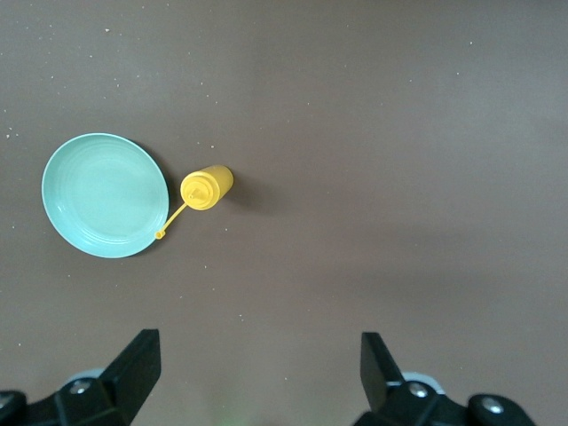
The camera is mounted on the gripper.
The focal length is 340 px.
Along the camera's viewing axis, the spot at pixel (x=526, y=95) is 529 millimeters out.
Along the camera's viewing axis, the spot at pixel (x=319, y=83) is 524 millimeters out.
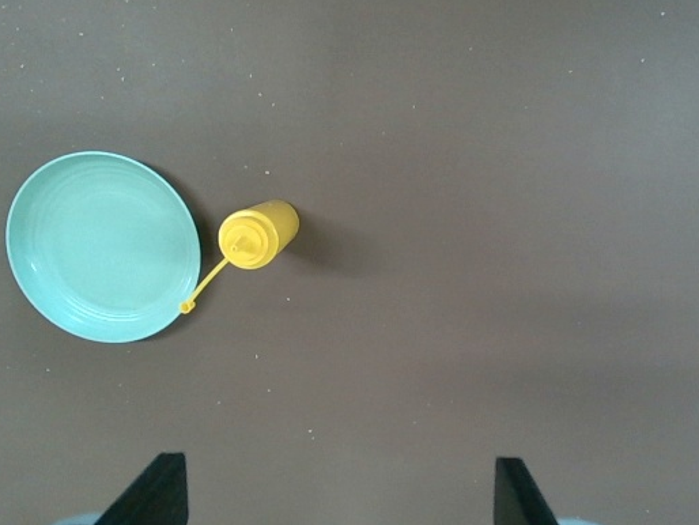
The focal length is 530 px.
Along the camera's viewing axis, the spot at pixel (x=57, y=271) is 576 millimeters out.
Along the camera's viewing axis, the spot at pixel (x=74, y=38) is 539 millimeters out.
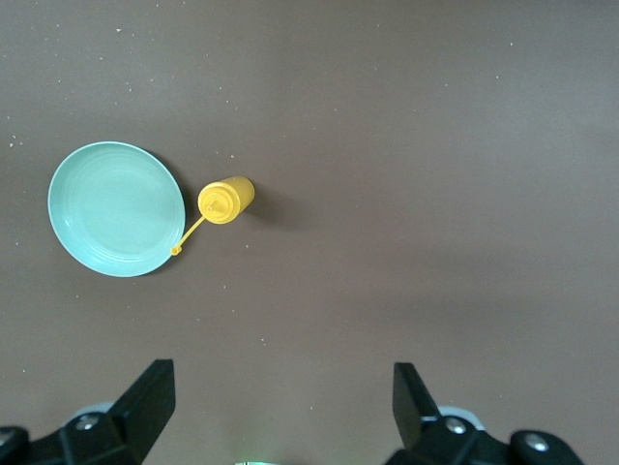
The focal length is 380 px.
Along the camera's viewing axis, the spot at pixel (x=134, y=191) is 553 millimeters out.
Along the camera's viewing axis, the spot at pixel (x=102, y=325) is 605 millimeters out.
